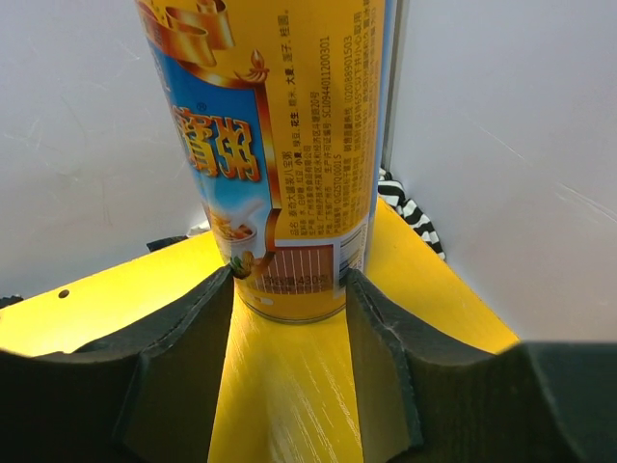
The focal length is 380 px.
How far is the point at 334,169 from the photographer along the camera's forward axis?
10.9 centimetres

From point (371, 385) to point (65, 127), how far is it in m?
0.56

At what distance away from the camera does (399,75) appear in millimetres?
591

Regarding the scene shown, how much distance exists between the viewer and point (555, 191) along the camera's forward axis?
0.38 metres

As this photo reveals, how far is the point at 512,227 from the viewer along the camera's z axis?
45.6 centimetres

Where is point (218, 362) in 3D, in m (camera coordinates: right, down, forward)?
(-0.028, 0.043, 0.120)

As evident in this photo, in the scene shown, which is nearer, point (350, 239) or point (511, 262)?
point (350, 239)

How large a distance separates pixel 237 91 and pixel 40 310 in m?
0.16

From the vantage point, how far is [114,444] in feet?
0.20

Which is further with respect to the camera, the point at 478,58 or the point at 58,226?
the point at 58,226

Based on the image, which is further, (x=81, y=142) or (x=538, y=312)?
(x=81, y=142)

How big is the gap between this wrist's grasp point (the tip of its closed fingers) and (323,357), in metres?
0.04

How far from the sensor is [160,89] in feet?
1.67

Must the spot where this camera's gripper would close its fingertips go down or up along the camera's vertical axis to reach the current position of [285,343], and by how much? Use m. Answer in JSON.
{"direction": "down", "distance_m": 0.028}

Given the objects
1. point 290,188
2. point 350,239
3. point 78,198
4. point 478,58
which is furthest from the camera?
point 78,198

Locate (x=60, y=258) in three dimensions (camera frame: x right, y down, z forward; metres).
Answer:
(-0.414, 0.051, 0.626)

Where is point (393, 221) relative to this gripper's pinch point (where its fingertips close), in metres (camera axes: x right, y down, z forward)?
(0.053, -0.024, 0.050)

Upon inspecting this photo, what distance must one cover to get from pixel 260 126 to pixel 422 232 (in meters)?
0.57

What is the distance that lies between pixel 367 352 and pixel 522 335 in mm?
500

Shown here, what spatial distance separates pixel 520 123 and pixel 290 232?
1.258 ft

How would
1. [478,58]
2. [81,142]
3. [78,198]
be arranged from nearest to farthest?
[478,58] < [81,142] < [78,198]

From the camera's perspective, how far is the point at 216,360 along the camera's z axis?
0.12m

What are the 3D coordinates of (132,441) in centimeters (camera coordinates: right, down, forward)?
(-3.1, 3.8, 6.7)

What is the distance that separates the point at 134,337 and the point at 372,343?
0.05 m

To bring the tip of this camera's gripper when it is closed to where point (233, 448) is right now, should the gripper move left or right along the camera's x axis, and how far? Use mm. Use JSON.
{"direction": "left", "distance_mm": 19}

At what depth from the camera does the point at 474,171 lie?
0.49 meters

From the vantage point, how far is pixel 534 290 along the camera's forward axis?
1.482 ft
